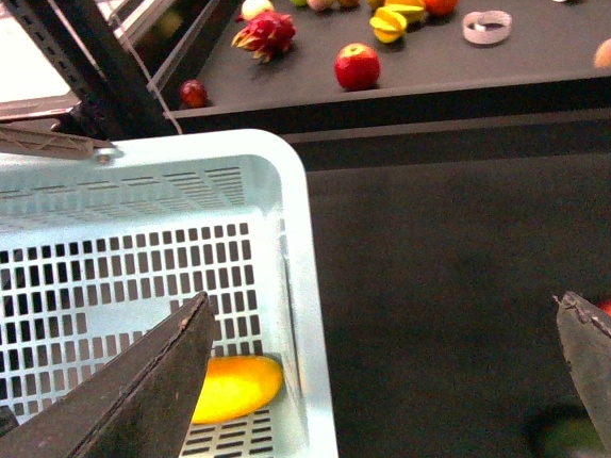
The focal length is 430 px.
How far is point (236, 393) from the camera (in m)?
0.392
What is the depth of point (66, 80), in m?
0.714
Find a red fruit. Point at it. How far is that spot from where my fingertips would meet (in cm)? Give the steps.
Where the fingertips would meet: pixel (374, 302), depth: about 10.0 cm
Red fruit: pixel (358, 66), depth: about 84.0 cm
Ahead = object depth - fingertip depth = 84.0 - 10.0 = 74.0 cm
Right of the fingertips: about 2.6 cm
Down from the fingertips: about -30.2 cm
Total distance = sqrt(ahead^2 + right^2 + down^2) = sqrt(74.0^2 + 2.6^2 + (-30.2)^2) = 80.0 cm
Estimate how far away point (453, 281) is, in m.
0.564
